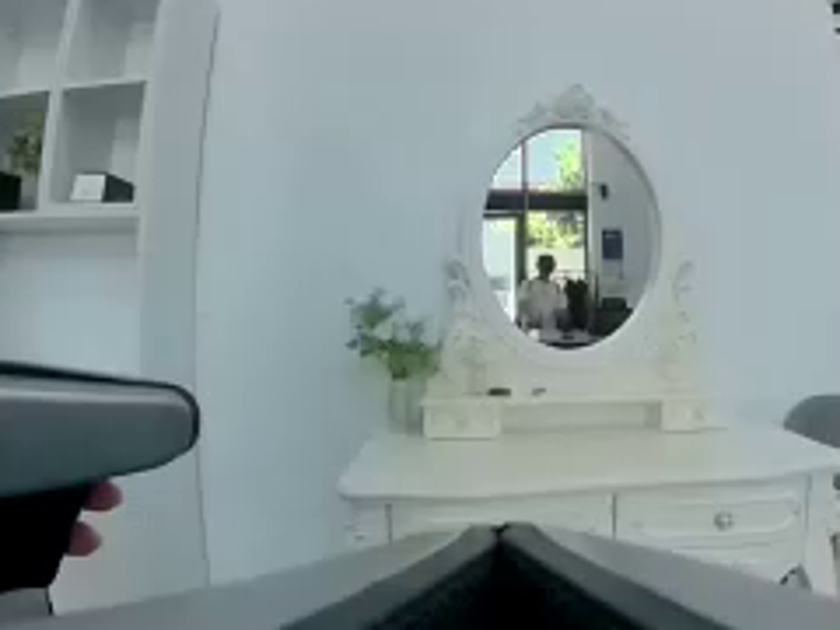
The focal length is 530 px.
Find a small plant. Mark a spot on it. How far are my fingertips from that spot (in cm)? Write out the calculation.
Where the fingertips would meet: at (463, 512), depth ≈ 10.7 cm
Small plant: at (386, 337), depth ≈ 111.4 cm
Ahead = object depth − fingertip depth = 111.4 − 10.7 = 100.7 cm
Right of the fingertips ≈ -22.7 cm
Down from the fingertips ≈ 10.5 cm
Straight-line distance = √(ahead² + right² + down²) = √(100.7² + (-22.7)² + 10.5²) = 103.8 cm
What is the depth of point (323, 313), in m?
1.279
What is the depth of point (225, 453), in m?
1.260
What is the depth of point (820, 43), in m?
1.430
